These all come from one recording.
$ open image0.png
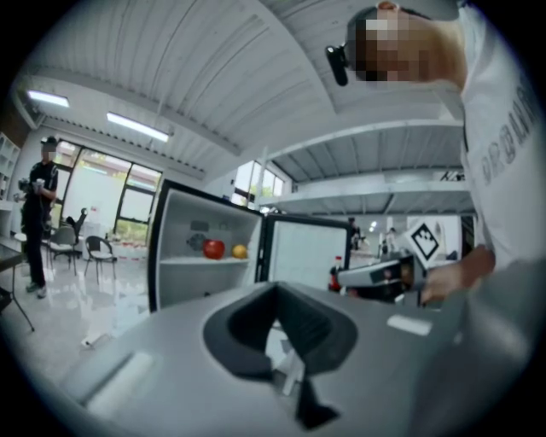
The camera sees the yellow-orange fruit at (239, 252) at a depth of 50.6 centimetres.
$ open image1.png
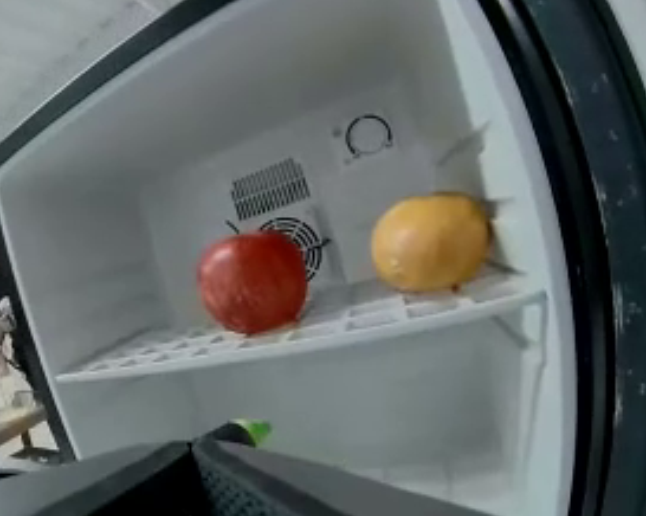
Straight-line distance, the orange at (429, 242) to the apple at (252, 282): 10.8 centimetres.
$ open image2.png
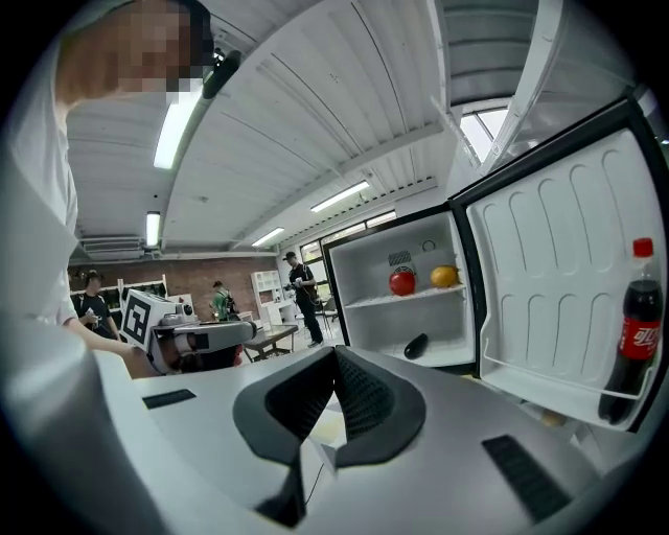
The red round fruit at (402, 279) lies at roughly 43.3 centimetres from the camera.
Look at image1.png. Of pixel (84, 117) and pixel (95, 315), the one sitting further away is pixel (95, 315).
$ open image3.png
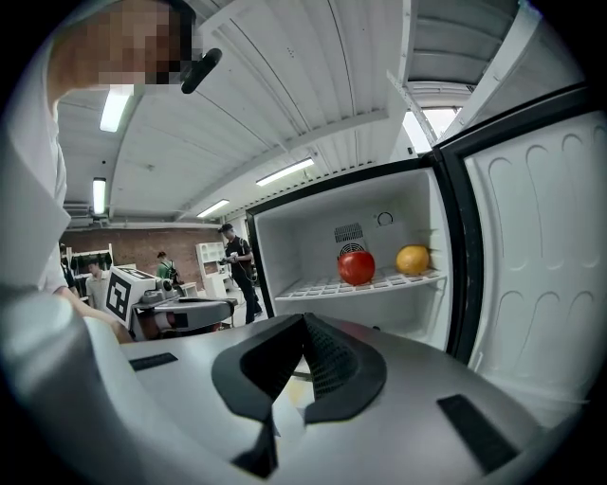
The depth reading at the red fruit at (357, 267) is 26.9 centimetres.
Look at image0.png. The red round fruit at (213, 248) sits 41.9 centimetres from the camera.
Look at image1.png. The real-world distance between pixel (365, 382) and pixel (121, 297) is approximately 29.1 centimetres.
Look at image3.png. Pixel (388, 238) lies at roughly 40.1 centimetres from the camera.
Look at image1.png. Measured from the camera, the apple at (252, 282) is 22.6 centimetres away.
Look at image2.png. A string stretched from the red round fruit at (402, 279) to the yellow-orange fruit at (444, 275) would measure 11.6 centimetres.
